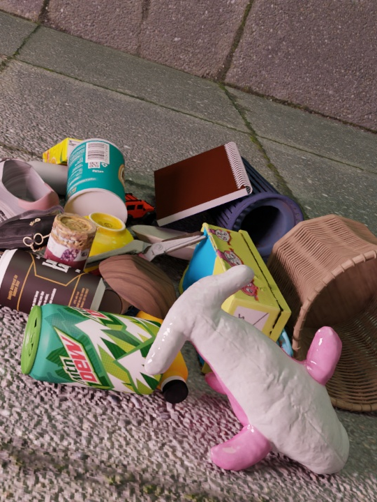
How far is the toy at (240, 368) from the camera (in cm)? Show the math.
Edge pixels: (242, 265), (242, 469)
Real size ≈ 22.4 cm
Size in pixels = 469 - 265 = 204 px
Focal length ≈ 640 px
Distance from the camera = focal length × real size / size in pixels = 640 × 22.4 / 204 = 70.3 cm
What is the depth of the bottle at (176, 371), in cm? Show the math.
Edge pixels: (145, 312), (174, 404)
Real size ≈ 11.6 cm
Size in pixels = √((174 - 145)² + (404 - 312)²) = 96 px
Distance from the camera = focal length × real size / size in pixels = 640 × 11.6 / 96 = 77.3 cm
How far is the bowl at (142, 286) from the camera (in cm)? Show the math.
Edge pixels: (100, 261), (172, 304)
Real size ≈ 10.7 cm
Size in pixels = √((172 - 100)² + (304 - 261)²) = 84 px
Distance from the camera = focal length × real size / size in pixels = 640 × 10.7 / 84 = 81.5 cm
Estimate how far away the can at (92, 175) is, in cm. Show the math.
Edge pixels: (95, 138), (95, 212)
Real size ≈ 12.1 cm
Size in pixels = 212 - 138 = 74 px
Distance from the camera = focal length × real size / size in pixels = 640 × 12.1 / 74 = 104.6 cm
